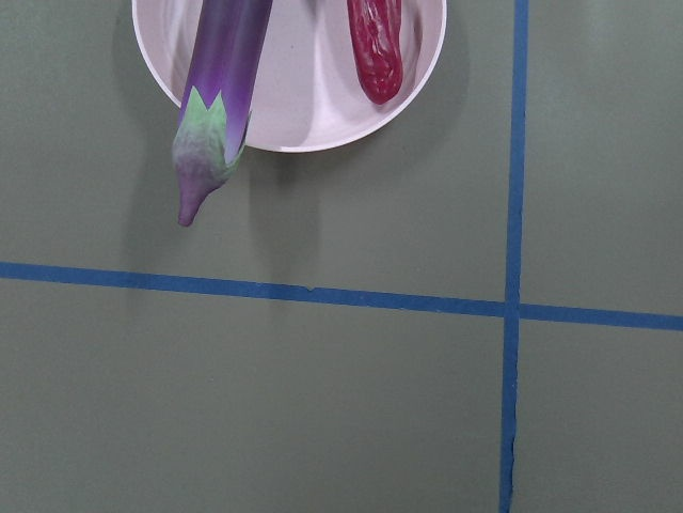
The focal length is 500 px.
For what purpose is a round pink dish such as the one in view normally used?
It is normally used for holding or serving food.

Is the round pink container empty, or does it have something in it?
It has something in it.

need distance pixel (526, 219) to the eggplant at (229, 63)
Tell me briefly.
Best guess: 213 mm.

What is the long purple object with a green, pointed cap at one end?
It is an eggplant.

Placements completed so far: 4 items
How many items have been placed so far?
4 items

